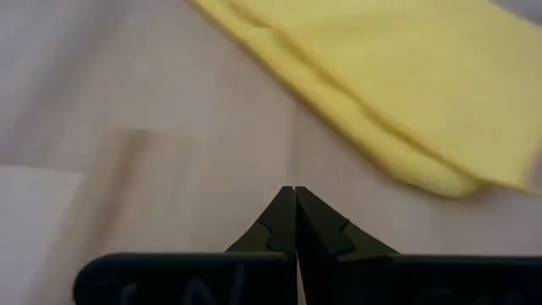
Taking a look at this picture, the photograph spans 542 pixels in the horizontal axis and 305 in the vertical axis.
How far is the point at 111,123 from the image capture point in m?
0.136

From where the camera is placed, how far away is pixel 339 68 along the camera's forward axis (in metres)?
0.161

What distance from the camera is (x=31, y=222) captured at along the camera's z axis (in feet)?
0.364

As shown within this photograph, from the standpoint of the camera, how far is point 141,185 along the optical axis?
0.401 ft

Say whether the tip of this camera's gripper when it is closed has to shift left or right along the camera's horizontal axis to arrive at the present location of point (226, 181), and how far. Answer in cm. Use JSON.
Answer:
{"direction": "left", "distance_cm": 3.2}

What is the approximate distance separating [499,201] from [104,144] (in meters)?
0.194

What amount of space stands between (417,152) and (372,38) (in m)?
0.085

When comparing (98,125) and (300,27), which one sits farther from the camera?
(300,27)

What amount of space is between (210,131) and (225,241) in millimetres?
55

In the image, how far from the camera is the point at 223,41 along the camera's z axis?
0.561 ft

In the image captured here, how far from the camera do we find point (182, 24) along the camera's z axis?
0.175 m

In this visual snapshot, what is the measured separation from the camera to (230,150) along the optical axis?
13.4cm

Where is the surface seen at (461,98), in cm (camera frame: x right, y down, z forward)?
(11.0, -3.3, 15.9)

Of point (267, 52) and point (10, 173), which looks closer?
point (10, 173)

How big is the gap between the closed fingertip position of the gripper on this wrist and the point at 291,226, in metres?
0.038

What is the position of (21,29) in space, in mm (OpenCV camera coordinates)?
(-150, -75, 162)

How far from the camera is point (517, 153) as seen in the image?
0.144 meters

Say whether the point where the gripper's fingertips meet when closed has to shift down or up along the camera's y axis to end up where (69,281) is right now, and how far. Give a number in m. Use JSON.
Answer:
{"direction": "down", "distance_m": 0.029}

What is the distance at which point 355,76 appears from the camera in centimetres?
16.0

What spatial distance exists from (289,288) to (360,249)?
0.030m

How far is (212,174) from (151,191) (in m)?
0.027

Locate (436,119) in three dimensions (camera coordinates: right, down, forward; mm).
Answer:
(90, -20, 150)

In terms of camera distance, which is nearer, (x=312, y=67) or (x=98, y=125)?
(x=98, y=125)

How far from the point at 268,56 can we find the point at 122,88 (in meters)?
0.083

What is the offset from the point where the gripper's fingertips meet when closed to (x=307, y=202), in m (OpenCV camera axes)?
(0.001, -0.004, -0.021)
